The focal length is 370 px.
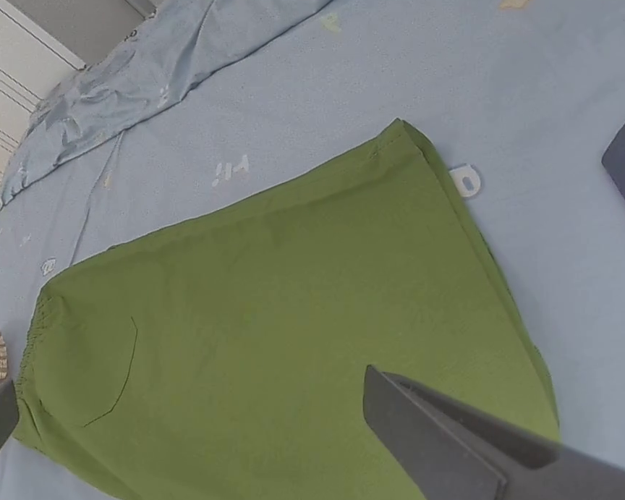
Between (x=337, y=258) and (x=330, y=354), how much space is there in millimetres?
72

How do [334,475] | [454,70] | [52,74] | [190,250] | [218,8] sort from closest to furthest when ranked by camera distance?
1. [334,475]
2. [454,70]
3. [190,250]
4. [218,8]
5. [52,74]

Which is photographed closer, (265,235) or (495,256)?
(495,256)

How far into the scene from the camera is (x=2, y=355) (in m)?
0.432

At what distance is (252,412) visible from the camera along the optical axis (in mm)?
248

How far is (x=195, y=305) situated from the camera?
12.70 inches

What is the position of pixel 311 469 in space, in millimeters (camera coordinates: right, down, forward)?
(6, 125, 208)

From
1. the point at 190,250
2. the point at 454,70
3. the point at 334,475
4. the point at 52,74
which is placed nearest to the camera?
the point at 334,475

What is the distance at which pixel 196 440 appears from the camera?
25.1 cm

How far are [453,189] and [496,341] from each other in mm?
111

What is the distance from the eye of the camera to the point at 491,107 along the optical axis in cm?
28.0

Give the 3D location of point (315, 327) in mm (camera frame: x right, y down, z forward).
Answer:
(3, 52, 263)

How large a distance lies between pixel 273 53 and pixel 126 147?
1.035 ft

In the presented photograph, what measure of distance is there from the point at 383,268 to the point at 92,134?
702 mm

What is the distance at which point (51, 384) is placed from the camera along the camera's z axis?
319 mm

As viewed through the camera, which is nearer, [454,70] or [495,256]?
[495,256]

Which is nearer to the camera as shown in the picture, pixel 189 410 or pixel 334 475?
pixel 334 475

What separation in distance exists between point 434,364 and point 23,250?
81.0cm

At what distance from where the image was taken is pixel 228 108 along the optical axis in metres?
0.466

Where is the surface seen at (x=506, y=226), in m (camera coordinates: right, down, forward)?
(0.125, -0.012, 0.244)

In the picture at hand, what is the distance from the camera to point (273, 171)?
37.2 centimetres

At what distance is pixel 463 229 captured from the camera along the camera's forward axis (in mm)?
249

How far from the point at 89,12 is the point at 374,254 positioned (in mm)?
1507
